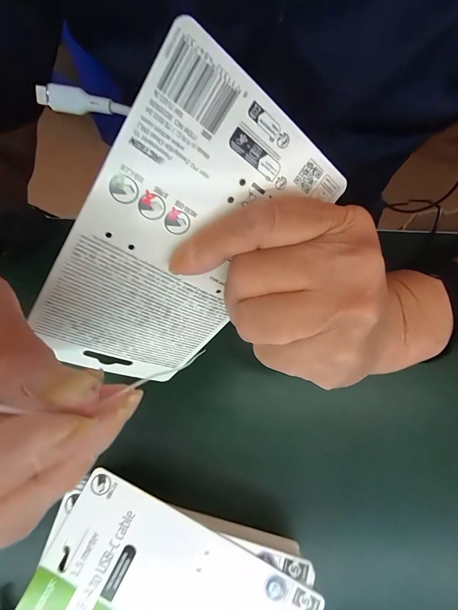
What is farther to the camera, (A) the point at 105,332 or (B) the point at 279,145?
(A) the point at 105,332

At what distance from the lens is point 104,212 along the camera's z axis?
5.13 inches

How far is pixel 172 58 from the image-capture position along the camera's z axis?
0.104 meters

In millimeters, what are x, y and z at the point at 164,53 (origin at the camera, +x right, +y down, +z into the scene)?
(-22, -86, 102)

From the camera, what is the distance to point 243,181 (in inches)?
5.26

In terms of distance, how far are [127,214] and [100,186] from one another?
1.5cm

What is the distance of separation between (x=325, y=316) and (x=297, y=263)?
2.6 cm

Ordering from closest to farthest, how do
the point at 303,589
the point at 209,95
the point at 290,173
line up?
the point at 209,95 < the point at 290,173 < the point at 303,589

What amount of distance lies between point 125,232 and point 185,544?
209mm

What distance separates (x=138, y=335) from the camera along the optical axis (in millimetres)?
181

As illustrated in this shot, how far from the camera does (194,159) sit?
0.124 m

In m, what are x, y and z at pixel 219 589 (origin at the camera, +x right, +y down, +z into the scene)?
(-0.006, 0.189, 0.199)

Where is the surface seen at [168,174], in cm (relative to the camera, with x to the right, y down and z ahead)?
(-2.5, -5.5, 12.5)

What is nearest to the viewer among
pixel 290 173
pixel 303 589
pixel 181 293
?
pixel 290 173

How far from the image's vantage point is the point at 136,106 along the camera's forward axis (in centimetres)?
11.0

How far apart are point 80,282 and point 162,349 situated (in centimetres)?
7.0

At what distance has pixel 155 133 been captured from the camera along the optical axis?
0.116 metres

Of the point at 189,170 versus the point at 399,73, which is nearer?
the point at 189,170

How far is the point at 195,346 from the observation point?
0.203 metres

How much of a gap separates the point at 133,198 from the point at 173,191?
1.7cm

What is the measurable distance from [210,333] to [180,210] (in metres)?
0.087

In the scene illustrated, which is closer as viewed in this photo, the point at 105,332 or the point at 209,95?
the point at 209,95

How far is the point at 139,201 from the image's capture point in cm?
13.0
